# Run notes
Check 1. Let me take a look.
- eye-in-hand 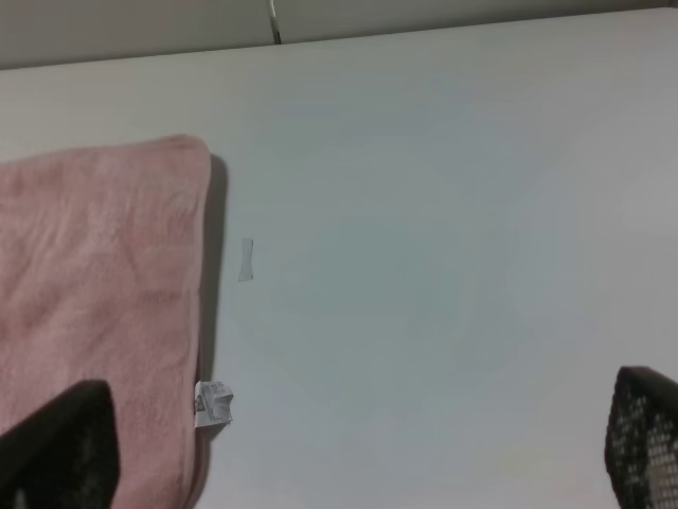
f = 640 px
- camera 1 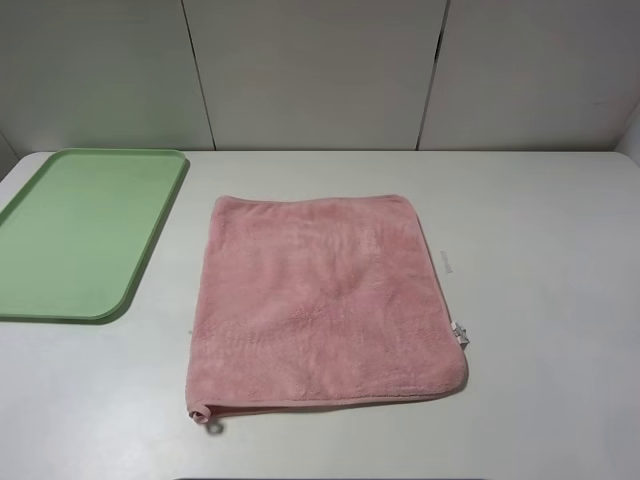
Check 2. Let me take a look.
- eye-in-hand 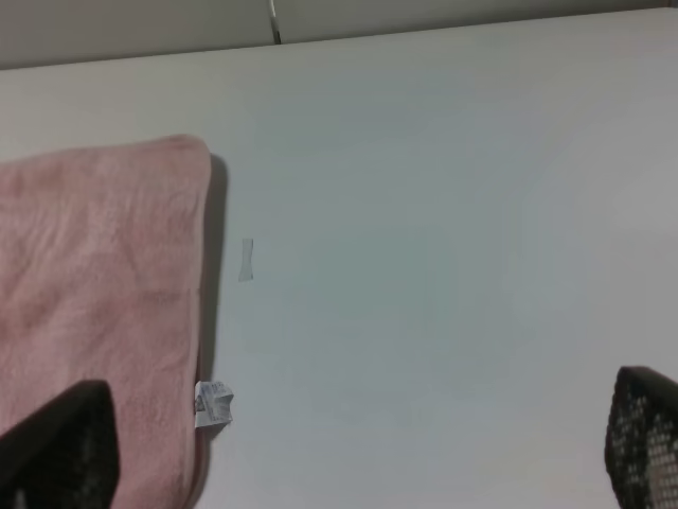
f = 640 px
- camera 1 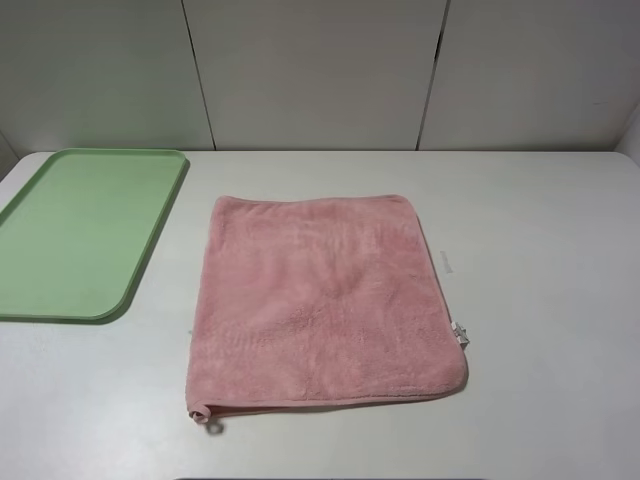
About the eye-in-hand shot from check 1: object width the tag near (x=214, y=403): 22mm
